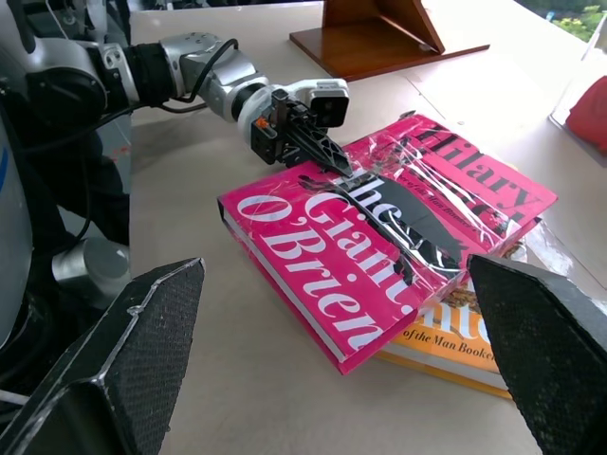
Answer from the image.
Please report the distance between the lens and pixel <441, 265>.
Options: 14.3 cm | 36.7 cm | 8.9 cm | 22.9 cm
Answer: 22.9 cm
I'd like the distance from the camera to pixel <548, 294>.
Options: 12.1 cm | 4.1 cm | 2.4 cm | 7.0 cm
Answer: 7.0 cm
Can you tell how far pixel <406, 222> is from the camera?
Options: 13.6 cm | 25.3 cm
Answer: 25.3 cm
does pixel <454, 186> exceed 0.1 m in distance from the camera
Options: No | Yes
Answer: Yes
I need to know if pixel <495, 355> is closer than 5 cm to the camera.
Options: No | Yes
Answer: No
